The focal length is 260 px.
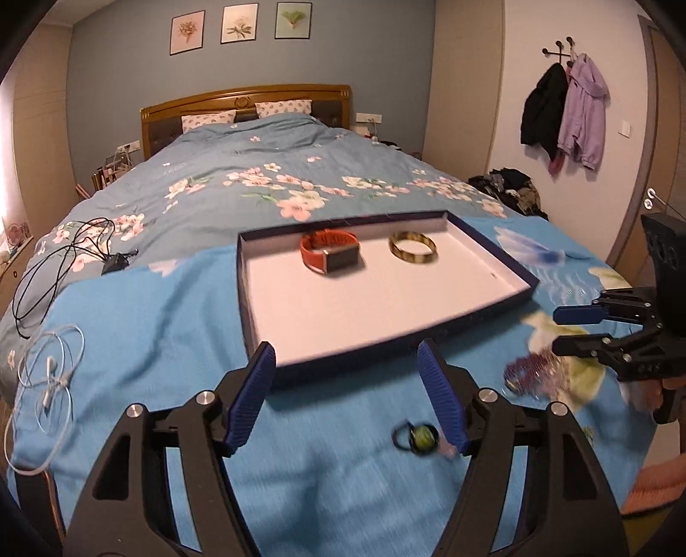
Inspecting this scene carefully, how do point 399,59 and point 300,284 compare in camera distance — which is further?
point 399,59

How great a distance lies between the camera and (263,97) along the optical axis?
1.674 m

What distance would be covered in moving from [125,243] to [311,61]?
6.848 ft

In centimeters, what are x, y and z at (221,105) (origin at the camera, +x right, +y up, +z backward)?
(-97.8, 134.8, -158.9)

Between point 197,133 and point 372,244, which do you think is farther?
point 197,133

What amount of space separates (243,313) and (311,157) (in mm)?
1090

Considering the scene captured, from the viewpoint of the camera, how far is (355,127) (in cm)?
214.8

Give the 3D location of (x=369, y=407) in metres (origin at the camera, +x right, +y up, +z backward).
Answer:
(0.016, -0.089, -0.163)

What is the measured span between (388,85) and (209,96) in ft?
5.185

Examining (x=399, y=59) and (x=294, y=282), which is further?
(x=399, y=59)

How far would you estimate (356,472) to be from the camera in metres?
0.125

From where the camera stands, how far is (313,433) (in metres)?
0.145

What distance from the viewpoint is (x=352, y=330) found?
8.62 inches

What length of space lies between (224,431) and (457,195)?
92.0 centimetres

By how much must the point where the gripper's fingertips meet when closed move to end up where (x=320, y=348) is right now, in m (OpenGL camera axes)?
(-0.020, -0.022, -0.071)

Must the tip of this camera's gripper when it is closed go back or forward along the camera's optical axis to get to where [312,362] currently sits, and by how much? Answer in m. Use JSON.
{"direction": "forward", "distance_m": 0.028}

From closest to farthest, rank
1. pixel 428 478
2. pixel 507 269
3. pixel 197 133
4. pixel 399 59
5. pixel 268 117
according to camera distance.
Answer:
pixel 428 478
pixel 507 269
pixel 197 133
pixel 268 117
pixel 399 59

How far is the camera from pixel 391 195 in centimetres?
74.1

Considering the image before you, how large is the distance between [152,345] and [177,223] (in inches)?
15.08

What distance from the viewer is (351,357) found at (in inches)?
6.73

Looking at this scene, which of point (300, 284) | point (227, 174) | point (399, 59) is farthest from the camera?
point (399, 59)

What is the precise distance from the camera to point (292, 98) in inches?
68.78

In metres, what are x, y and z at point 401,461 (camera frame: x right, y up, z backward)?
(0.034, -0.114, -0.131)

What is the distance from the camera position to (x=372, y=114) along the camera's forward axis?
2118mm

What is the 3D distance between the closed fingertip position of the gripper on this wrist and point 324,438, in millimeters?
69

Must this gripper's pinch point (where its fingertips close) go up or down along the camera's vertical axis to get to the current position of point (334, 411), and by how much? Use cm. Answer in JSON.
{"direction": "down", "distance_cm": 5.5}

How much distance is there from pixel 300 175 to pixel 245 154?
0.391m
